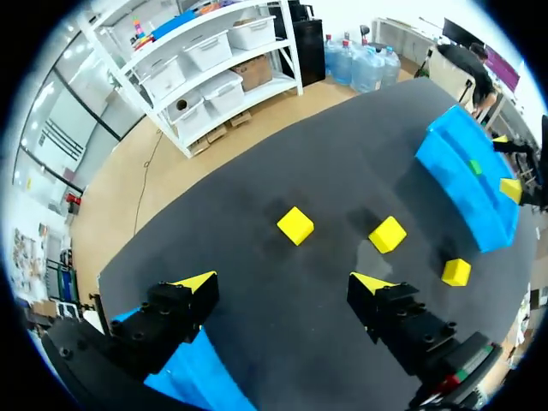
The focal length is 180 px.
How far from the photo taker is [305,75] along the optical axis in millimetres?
1258

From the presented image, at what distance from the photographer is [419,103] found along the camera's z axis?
28.7 centimetres

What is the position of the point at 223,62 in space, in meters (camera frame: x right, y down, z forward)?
(-0.373, -0.935, 0.823)

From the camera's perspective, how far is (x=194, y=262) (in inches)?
9.27

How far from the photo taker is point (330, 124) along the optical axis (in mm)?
286

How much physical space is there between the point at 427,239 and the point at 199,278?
0.272 meters

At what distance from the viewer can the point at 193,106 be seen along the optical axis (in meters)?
0.968

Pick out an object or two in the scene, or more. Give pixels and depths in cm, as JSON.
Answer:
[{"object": "back cube", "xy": [295, 226], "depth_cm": 20.2}]

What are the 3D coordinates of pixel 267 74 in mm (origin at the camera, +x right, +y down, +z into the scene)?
(-120, -1097, 1159)

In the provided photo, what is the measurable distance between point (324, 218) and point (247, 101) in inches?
52.33

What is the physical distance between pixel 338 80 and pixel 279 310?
182.8 centimetres

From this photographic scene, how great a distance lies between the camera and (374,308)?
0.067m

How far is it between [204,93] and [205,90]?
1.80 inches

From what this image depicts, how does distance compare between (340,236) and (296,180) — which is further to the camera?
(296,180)

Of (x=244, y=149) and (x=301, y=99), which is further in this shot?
(x=301, y=99)

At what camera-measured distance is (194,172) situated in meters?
1.257

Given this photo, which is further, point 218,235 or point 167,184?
point 167,184

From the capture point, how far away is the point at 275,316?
19.5cm
